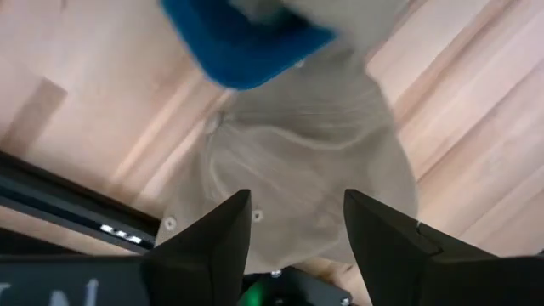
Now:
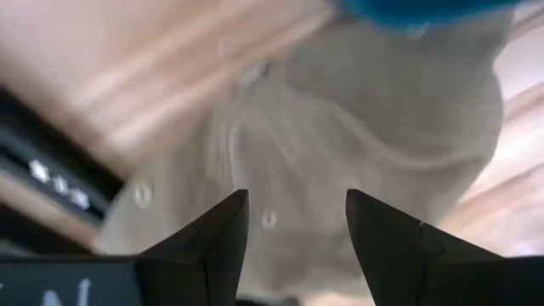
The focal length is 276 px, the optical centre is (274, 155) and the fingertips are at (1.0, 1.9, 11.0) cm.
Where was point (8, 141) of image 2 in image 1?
[82, 215]
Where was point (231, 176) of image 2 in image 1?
[221, 193]
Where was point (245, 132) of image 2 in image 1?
[219, 163]
